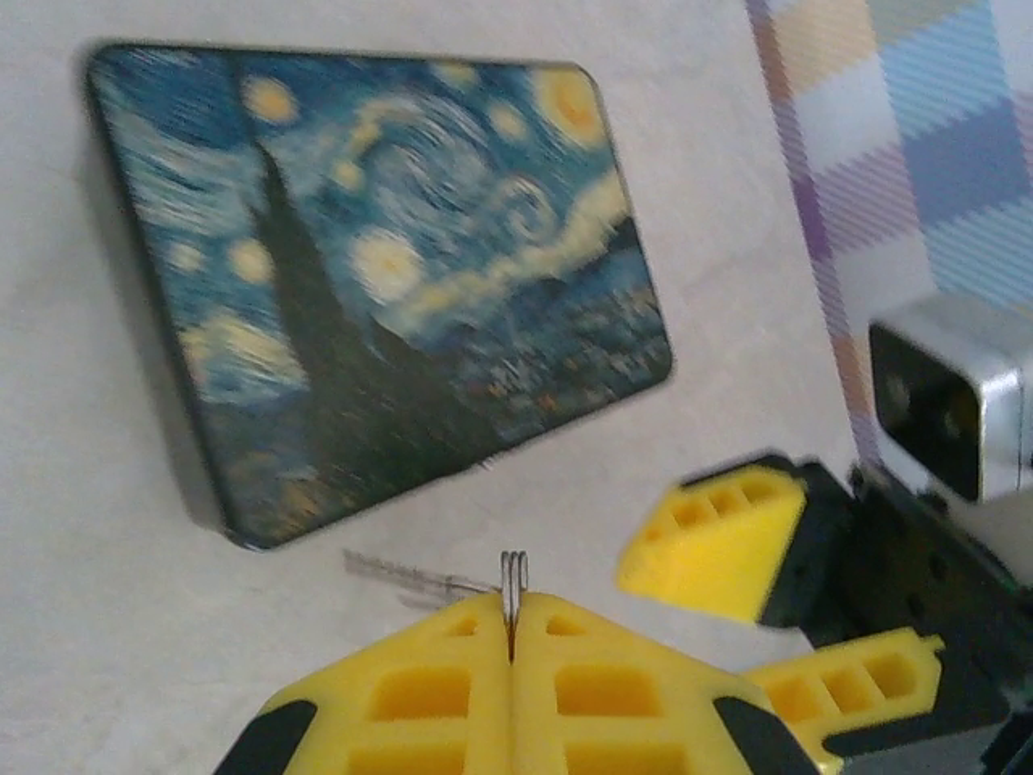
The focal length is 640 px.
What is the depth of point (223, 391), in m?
0.213
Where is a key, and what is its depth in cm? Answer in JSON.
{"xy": [404, 569], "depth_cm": 33.6}
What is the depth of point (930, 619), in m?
0.174
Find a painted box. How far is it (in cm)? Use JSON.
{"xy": [388, 275], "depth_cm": 25.6}
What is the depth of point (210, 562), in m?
0.281
